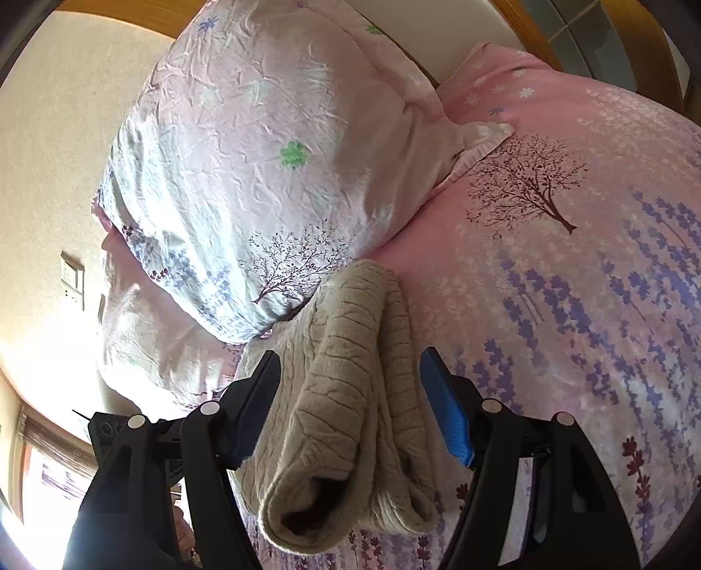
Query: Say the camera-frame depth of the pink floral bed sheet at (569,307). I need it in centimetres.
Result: 11.2 centimetres
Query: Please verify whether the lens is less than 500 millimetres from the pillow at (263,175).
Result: yes
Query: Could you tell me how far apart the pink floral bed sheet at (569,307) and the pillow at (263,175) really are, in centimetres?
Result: 24.8 centimetres
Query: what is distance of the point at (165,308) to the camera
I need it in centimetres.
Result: 36.5 centimetres
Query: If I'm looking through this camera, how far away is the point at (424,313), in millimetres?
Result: 198 millimetres
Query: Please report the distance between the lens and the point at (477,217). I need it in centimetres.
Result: 19.4 centimetres
